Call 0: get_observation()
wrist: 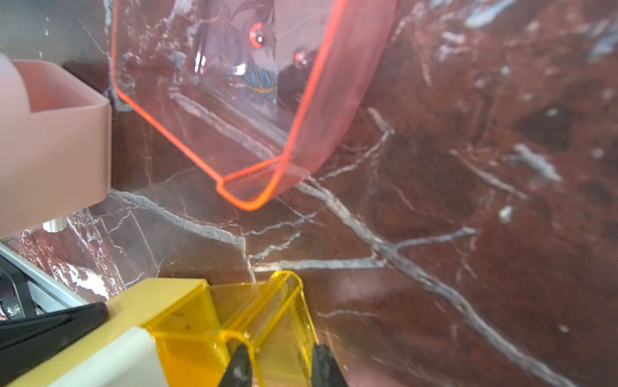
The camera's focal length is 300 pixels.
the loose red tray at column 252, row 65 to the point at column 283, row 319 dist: 0.076 m
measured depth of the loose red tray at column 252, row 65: 0.091 m
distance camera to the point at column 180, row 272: 0.141 m
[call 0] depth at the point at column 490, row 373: 0.086 m
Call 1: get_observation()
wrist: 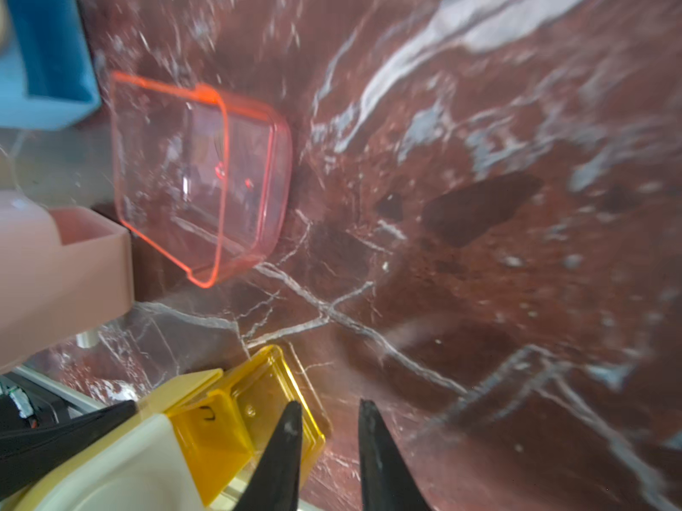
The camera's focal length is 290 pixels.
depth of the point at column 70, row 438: 0.113 m
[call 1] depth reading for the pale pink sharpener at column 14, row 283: 0.117 m
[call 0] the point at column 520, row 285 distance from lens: 0.076 m
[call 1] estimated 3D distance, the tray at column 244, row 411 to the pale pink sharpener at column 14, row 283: 0.111 m
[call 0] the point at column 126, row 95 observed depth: 0.122 m
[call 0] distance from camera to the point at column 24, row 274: 0.266 m
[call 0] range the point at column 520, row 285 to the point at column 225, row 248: 0.095 m
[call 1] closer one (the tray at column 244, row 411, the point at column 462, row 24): the point at column 462, row 24
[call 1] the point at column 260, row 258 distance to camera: 0.121 m
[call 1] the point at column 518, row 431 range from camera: 0.091 m
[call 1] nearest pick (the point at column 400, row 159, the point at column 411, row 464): the point at column 400, row 159
